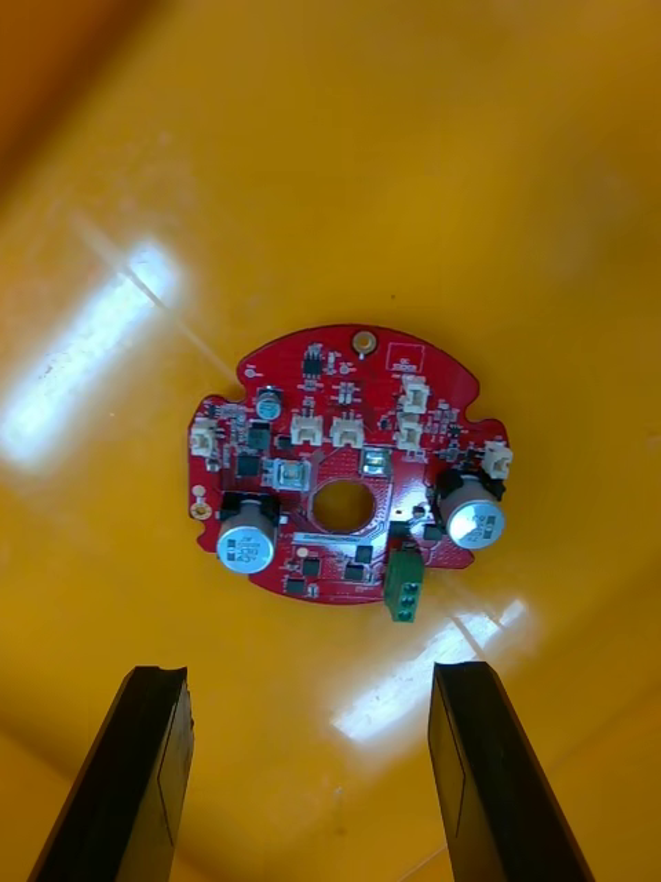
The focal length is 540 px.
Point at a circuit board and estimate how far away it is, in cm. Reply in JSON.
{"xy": [398, 418], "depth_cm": 14.7}
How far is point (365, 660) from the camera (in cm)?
18.4
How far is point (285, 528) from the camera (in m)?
0.16
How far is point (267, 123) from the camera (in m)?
0.14
